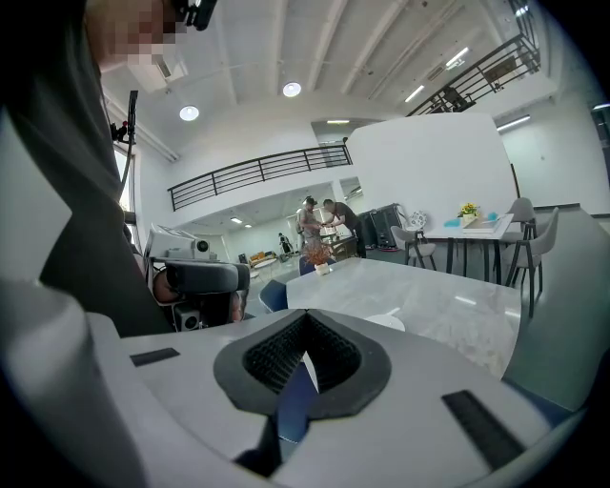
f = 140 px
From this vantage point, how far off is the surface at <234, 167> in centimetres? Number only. 377
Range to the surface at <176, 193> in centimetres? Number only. 344
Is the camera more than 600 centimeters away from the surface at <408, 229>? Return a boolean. false
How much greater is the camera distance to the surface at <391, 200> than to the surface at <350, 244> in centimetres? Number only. 77
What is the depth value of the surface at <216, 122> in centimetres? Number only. 351
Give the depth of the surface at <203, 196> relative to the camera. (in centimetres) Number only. 366
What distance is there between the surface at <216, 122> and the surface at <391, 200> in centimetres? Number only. 592
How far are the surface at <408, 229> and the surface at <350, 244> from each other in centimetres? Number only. 160
